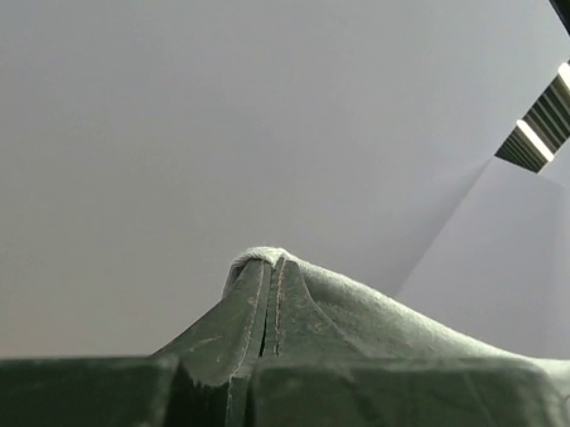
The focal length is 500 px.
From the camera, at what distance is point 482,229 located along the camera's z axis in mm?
1024

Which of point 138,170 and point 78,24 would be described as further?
point 138,170

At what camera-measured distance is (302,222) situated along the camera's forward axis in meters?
0.887

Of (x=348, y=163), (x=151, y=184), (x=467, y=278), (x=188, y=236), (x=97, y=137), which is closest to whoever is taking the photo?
(x=97, y=137)

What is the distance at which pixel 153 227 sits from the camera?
2.506 feet

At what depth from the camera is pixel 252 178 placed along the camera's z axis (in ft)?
2.614

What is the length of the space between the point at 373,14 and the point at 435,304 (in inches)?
23.95

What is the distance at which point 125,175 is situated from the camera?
70.5cm

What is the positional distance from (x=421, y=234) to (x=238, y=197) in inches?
17.56

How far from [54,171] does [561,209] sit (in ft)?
2.873

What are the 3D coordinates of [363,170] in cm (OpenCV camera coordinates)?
(14.3, -7.8, 89.3)

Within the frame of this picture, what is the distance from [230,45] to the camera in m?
0.676

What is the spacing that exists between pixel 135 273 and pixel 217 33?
391 mm

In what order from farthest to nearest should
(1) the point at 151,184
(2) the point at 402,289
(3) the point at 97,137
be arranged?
(2) the point at 402,289 → (1) the point at 151,184 → (3) the point at 97,137

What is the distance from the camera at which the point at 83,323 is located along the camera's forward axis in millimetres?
793

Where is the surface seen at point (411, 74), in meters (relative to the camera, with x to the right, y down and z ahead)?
(0.216, -0.236, 0.835)

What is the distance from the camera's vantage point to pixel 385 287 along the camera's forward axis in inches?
42.36

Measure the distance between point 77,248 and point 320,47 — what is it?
0.468m

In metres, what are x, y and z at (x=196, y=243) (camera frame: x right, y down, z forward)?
(-0.145, 0.049, 0.811)

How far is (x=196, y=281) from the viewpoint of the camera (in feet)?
2.788

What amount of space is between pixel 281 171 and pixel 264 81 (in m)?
0.158

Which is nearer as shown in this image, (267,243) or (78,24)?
(78,24)

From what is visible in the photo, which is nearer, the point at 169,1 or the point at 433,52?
the point at 169,1
